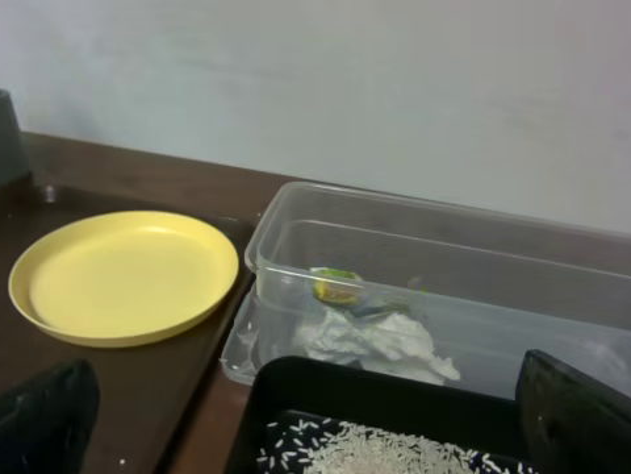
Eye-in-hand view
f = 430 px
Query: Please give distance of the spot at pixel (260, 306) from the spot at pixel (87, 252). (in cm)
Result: around 21.6 cm
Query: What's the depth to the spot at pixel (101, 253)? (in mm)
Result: around 398 mm
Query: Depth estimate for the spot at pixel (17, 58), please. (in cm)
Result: around 60.5 cm
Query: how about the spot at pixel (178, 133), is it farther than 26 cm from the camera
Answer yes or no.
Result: yes
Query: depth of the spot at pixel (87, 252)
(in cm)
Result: around 39.6 cm
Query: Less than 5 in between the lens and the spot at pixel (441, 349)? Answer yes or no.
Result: no
